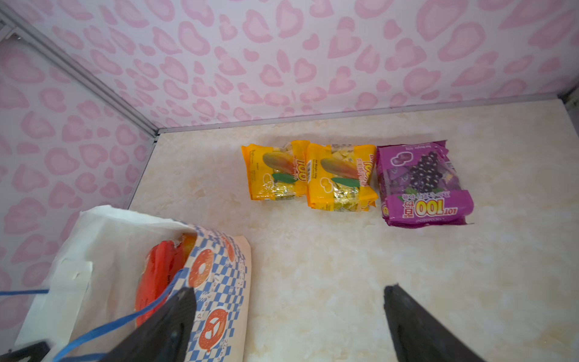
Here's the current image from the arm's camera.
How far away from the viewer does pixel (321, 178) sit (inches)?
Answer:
Roughly 16.1 in
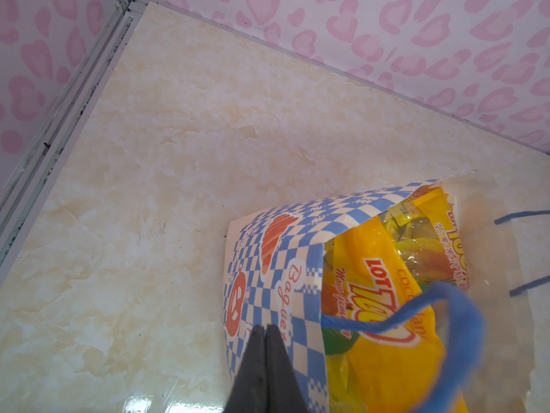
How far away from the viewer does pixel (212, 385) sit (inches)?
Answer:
Roughly 12.3 in
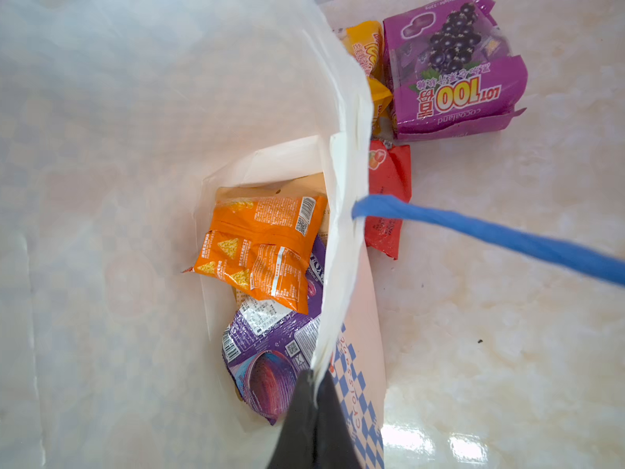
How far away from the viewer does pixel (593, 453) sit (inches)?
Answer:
Roughly 9.7 in
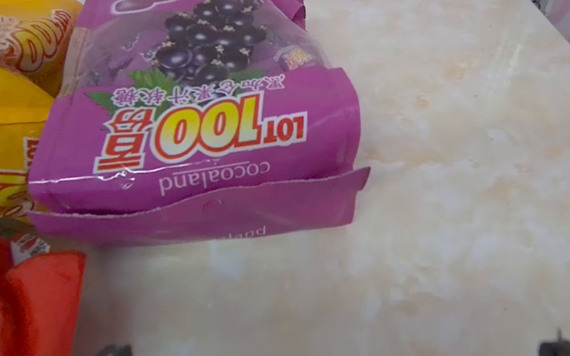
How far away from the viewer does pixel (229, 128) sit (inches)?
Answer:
Roughly 6.9 in
